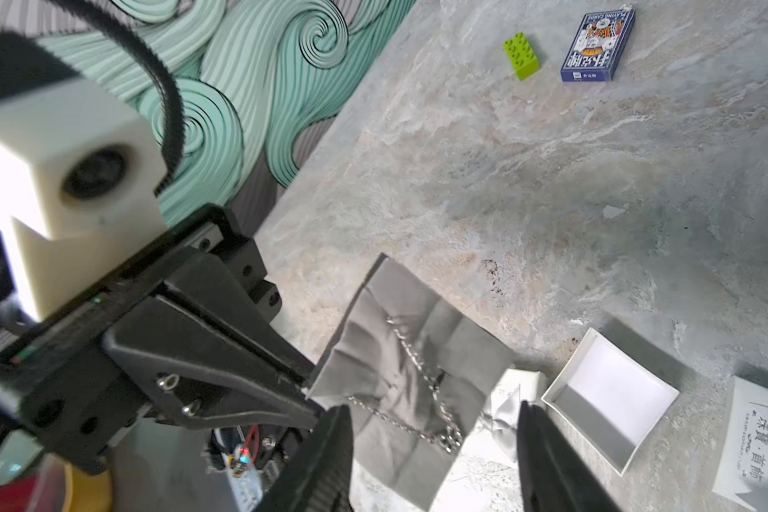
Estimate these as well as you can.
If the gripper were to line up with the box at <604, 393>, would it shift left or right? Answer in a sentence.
For the box at <604, 393>, it's right.
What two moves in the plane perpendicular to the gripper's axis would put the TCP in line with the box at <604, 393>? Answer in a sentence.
Shift 15.2 centimetres right and 17.2 centimetres down.
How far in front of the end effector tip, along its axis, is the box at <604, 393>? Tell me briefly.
Close to 15.3 centimetres.
